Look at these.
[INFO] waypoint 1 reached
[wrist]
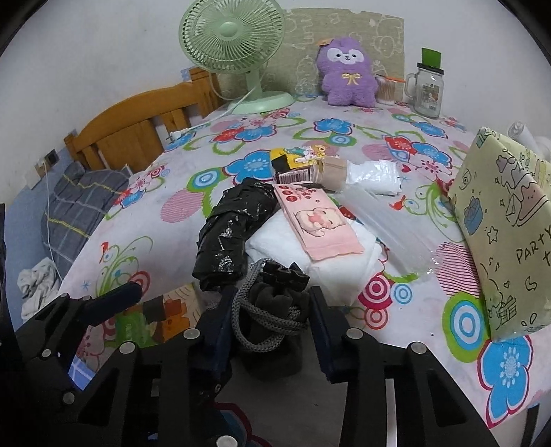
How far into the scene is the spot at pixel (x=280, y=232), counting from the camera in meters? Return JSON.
{"estimate_m": 0.154}
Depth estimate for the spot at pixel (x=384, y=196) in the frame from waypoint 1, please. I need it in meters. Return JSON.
{"estimate_m": 0.208}
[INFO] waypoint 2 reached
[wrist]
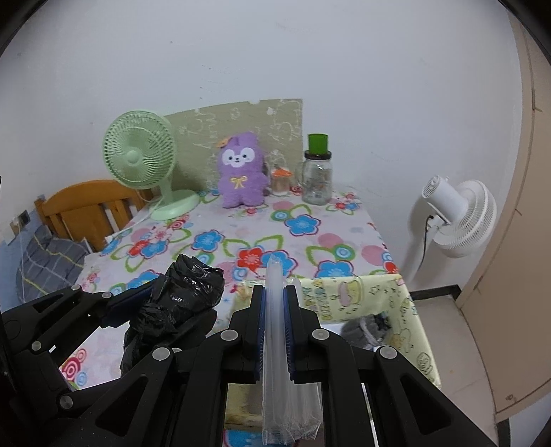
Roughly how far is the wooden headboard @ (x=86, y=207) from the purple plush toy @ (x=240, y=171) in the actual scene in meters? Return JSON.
{"estimate_m": 0.791}
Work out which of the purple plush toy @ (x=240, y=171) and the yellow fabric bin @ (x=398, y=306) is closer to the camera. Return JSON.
{"estimate": "yellow fabric bin"}
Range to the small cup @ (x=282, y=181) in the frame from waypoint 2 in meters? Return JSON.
{"estimate_m": 0.626}
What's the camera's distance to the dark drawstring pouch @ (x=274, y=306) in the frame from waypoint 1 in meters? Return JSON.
{"estimate_m": 0.100}
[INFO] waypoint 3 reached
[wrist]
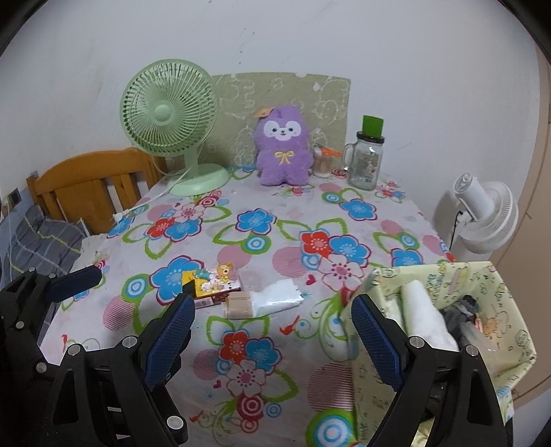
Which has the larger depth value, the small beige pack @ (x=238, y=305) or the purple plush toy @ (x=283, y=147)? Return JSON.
{"estimate": "purple plush toy"}
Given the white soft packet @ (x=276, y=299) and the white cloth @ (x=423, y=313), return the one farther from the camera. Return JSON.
{"estimate": "white soft packet"}
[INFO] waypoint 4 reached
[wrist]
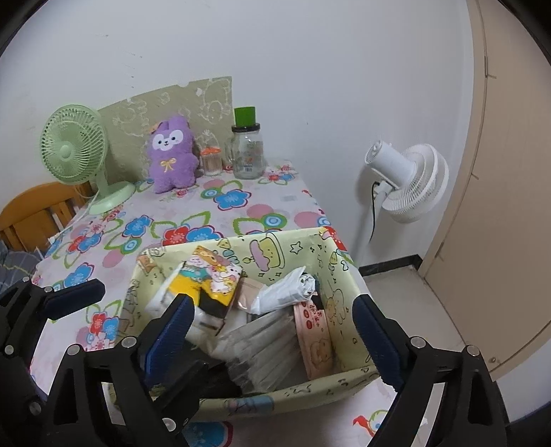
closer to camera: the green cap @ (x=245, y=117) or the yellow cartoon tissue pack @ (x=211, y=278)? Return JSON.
{"estimate": "yellow cartoon tissue pack"}
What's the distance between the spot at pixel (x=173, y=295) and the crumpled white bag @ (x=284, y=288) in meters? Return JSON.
{"estimate_m": 0.089}
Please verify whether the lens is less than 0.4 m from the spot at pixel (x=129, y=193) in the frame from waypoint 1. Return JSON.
{"estimate": true}
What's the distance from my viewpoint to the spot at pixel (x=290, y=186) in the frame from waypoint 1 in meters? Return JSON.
{"estimate_m": 0.189}
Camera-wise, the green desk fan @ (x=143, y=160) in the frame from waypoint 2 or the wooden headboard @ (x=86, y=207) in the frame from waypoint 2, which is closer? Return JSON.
{"estimate": "green desk fan"}
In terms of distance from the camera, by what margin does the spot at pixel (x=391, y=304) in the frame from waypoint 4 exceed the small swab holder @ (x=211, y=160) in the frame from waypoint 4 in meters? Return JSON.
{"estimate_m": 0.459}
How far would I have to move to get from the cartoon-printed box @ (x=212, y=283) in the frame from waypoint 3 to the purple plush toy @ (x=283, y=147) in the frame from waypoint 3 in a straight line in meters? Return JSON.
{"estimate_m": 0.364}
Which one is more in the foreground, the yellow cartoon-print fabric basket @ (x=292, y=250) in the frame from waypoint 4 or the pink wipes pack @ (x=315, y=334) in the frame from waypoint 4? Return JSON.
{"estimate": "pink wipes pack"}
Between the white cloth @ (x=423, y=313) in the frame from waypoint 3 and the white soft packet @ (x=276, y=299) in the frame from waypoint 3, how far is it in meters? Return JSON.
{"estimate_m": 0.160}
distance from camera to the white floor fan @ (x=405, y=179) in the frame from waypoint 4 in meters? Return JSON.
{"estimate_m": 0.585}
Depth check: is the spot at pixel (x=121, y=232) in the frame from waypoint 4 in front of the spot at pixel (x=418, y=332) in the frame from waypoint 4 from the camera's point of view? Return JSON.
{"estimate": true}
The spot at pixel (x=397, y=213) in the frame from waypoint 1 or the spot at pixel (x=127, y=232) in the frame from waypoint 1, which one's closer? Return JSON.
{"estimate": "spot at pixel (x=397, y=213) in the frame from waypoint 1"}
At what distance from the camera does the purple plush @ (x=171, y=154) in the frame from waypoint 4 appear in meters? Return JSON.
{"estimate_m": 0.506}
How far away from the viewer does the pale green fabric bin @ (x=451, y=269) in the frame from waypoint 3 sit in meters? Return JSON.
{"estimate_m": 0.174}
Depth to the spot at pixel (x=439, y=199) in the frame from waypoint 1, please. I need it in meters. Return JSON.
{"estimate_m": 0.195}
